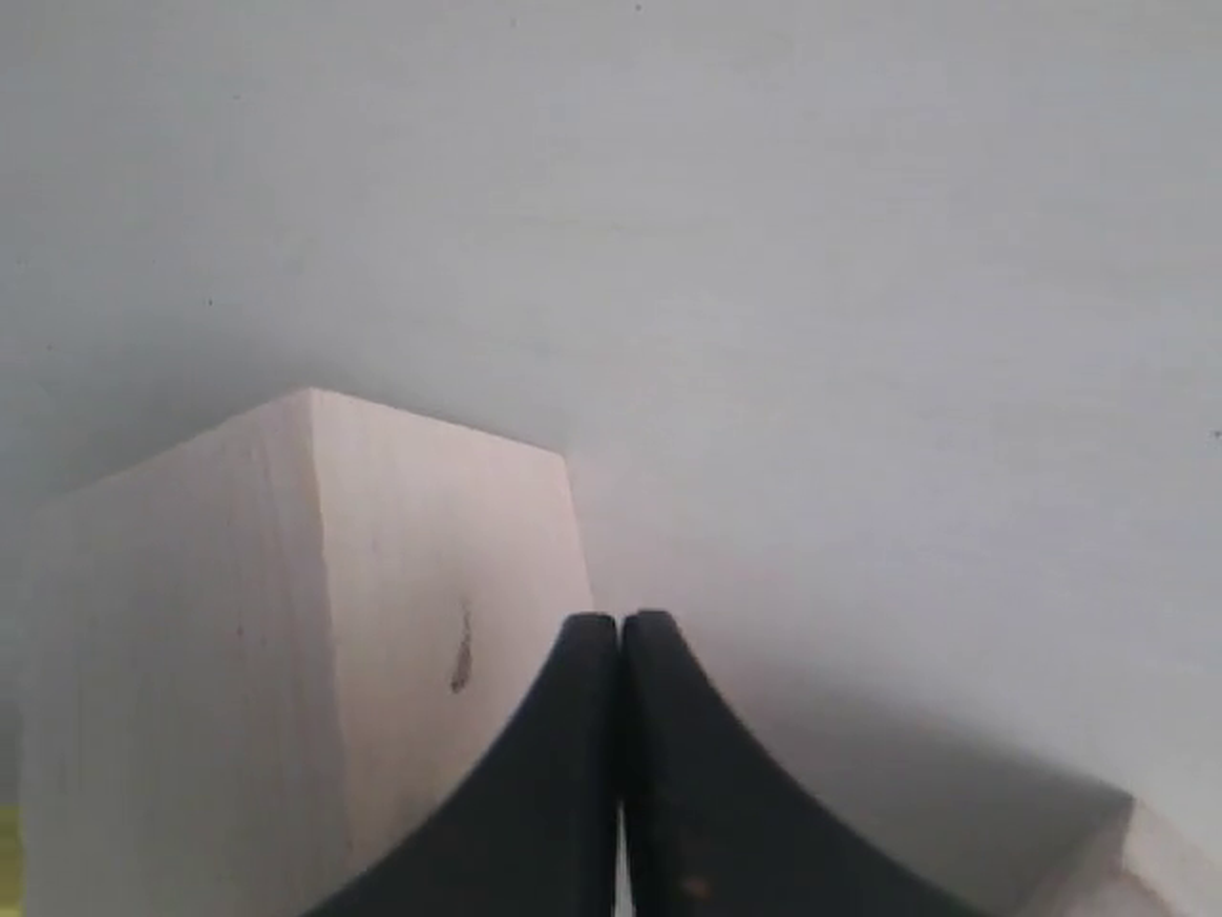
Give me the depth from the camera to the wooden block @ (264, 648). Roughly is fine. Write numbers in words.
six inches

